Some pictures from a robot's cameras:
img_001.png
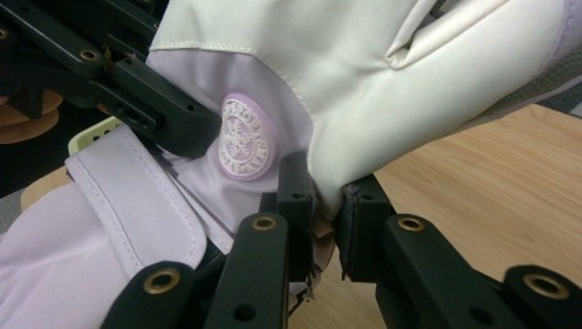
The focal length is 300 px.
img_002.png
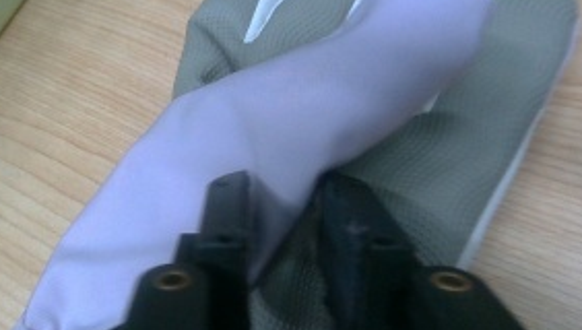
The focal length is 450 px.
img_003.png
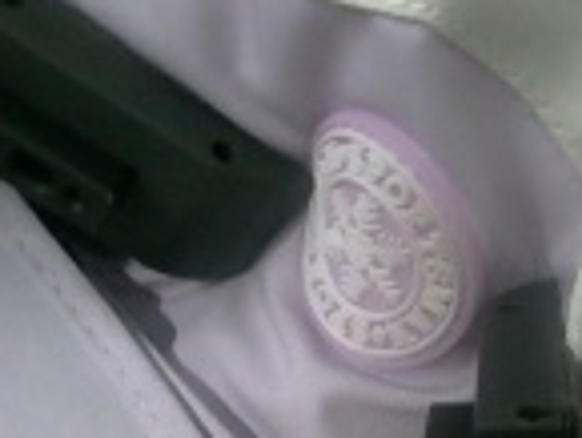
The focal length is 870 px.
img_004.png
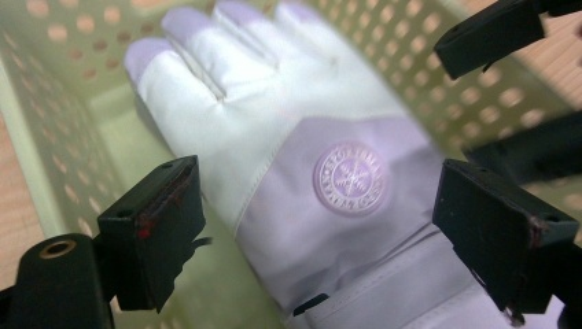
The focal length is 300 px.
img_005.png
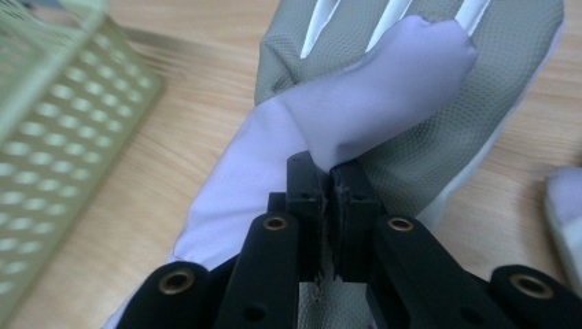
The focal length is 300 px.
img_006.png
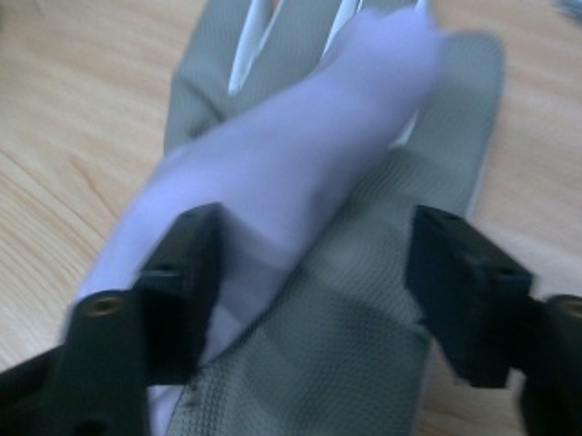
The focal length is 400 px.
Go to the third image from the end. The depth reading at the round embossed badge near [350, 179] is 10.7 centimeters.
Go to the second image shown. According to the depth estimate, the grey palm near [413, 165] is 10.7 centimeters from the camera.
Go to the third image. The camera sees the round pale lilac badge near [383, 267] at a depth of 9.7 centimeters.
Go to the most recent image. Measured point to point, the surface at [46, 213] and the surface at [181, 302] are 11.8 centimeters apart.
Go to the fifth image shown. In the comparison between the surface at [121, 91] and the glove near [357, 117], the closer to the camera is the glove near [357, 117].
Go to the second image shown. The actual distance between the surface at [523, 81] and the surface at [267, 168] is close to 7.9 centimeters.
